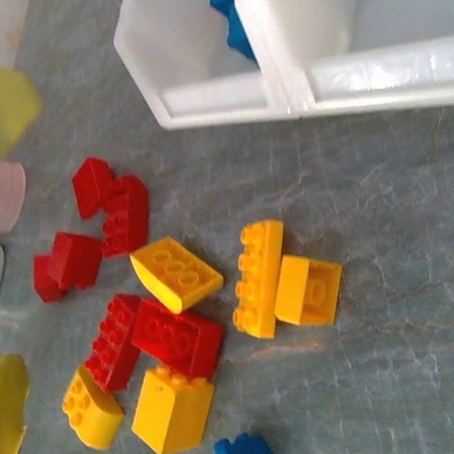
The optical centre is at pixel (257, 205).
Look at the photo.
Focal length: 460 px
Input: What are the components, in cm, of the vector that starts at the fingertips and ends at the yellow wedge? Use camera axes x forward, y left, z up.
Output: 19.9, 5.2, -0.8
